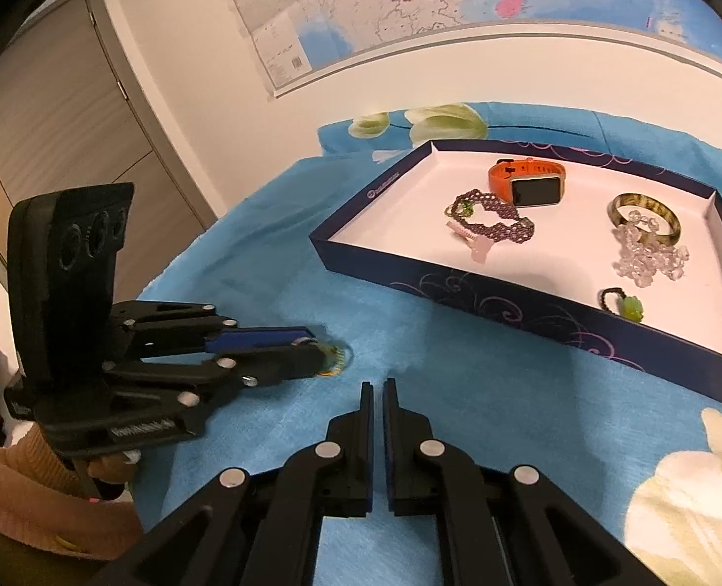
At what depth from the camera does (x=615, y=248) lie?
0.14 metres

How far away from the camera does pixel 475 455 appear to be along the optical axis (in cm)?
10.5

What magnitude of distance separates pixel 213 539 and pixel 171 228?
131.5cm

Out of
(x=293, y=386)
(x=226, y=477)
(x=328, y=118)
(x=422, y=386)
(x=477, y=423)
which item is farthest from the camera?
(x=328, y=118)

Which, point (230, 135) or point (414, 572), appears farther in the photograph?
point (230, 135)

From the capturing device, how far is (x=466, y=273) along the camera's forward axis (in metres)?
0.14

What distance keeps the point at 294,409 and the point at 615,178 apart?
29.9 cm

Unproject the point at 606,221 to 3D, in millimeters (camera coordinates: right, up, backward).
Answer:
(174, 55, -162)

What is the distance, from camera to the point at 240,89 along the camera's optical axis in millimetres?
585

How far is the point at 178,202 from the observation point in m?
1.06

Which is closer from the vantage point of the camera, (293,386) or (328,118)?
(293,386)

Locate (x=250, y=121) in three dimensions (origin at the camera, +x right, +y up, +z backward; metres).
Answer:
(-0.287, 0.447, -0.660)

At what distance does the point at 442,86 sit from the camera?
1.091 feet

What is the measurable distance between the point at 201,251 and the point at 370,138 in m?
0.31

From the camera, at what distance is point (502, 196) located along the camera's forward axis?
0.689ft

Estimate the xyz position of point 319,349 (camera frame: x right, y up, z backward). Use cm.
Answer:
(-2.0, -2.8, -14.7)

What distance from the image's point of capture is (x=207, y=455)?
0.15m

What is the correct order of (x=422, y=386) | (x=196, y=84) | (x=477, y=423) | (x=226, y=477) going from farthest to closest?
(x=196, y=84) > (x=422, y=386) > (x=477, y=423) > (x=226, y=477)

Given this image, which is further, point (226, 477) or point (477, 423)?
point (477, 423)

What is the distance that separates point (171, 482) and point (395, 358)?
165 mm

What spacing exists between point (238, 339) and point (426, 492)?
122mm

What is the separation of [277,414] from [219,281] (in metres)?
0.18

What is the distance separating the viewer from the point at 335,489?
0.212 ft
